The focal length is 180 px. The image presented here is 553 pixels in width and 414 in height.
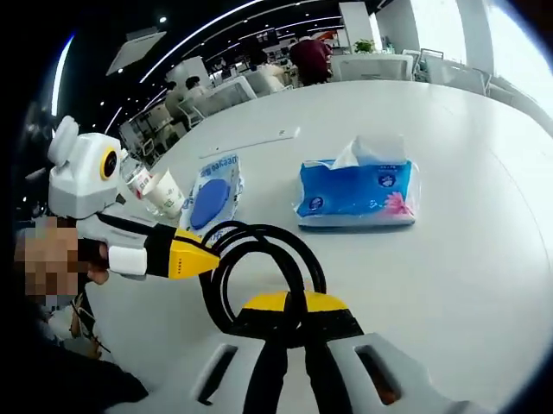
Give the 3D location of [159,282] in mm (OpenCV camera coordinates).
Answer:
(-228, 127, 236)

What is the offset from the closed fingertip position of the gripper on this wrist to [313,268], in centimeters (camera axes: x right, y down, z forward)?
(0.6, -0.8, 1.3)

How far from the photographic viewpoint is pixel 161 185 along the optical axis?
282mm

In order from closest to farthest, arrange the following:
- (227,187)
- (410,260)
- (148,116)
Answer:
(410,260), (227,187), (148,116)

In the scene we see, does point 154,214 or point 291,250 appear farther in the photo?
point 154,214

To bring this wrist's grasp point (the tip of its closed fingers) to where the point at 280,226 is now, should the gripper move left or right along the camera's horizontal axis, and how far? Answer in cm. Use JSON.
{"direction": "left", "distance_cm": 2.6}

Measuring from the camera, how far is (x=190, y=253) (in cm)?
12.9

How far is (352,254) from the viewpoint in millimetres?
195

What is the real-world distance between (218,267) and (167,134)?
13.973 ft

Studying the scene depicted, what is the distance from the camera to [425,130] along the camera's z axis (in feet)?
1.028

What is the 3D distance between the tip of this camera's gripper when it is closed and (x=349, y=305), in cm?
7.1

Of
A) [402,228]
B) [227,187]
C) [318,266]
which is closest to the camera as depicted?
[318,266]

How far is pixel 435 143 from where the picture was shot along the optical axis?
0.907 ft

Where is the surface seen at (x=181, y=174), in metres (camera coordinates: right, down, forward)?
(-0.331, -0.105, 0.475)

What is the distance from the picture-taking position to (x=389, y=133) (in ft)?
1.090

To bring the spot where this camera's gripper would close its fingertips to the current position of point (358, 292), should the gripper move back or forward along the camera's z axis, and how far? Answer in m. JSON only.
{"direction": "forward", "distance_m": 0.038}

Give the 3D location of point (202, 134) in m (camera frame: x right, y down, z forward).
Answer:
(-0.406, -0.345, 0.715)

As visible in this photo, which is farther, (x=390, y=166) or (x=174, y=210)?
(x=174, y=210)

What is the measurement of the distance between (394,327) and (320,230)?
0.146 meters

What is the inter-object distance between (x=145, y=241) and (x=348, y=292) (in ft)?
0.639

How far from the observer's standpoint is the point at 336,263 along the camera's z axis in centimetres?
19.4

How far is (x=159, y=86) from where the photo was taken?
2.961m

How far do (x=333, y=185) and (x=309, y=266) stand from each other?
0.102 metres

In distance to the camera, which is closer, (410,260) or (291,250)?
(410,260)

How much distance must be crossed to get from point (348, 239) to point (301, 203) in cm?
7.1

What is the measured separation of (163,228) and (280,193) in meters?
0.184

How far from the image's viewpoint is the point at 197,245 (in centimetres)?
15.5
